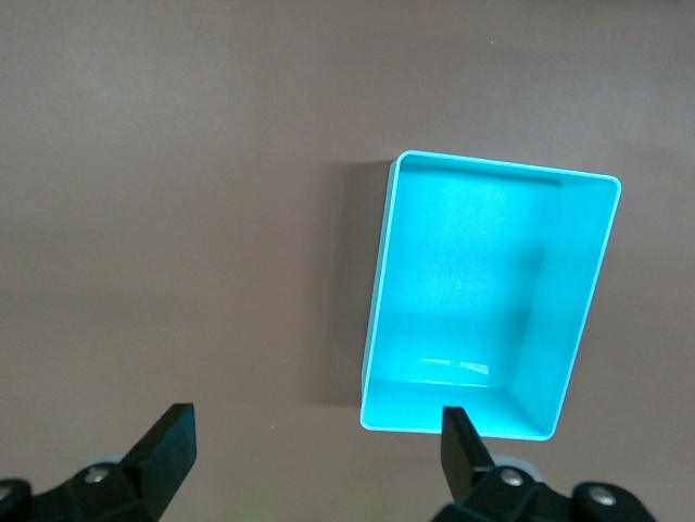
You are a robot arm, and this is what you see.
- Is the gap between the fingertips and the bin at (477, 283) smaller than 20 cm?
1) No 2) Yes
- 1)
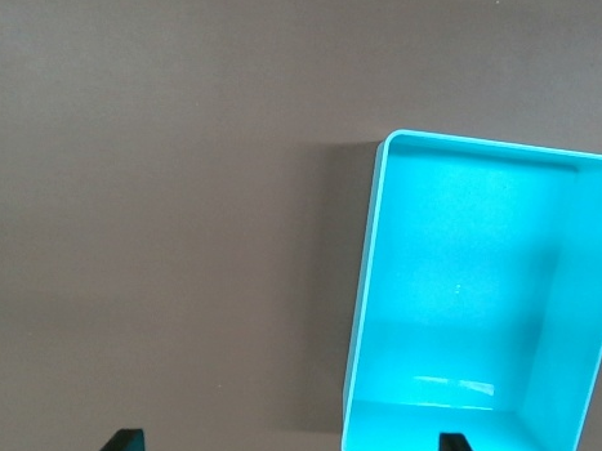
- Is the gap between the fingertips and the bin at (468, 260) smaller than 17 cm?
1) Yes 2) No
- 2)
